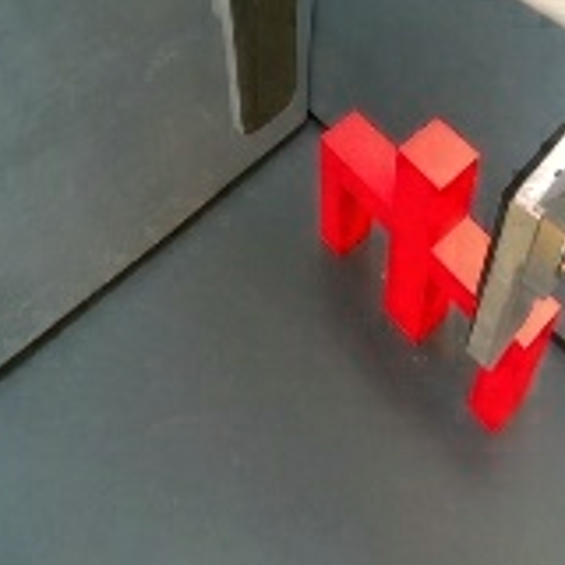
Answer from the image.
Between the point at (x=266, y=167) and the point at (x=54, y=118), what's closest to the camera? The point at (x=54, y=118)
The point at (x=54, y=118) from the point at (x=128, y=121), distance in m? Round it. 0.04 meters
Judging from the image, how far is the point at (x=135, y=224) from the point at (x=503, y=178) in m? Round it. 0.24 meters
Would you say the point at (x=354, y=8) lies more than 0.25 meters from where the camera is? Yes
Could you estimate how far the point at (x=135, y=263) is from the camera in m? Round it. 0.39 meters
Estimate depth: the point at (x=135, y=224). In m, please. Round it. 0.38 meters
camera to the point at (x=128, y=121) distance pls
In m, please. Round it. 0.38 meters
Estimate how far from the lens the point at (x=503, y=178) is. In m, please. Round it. 0.35 meters
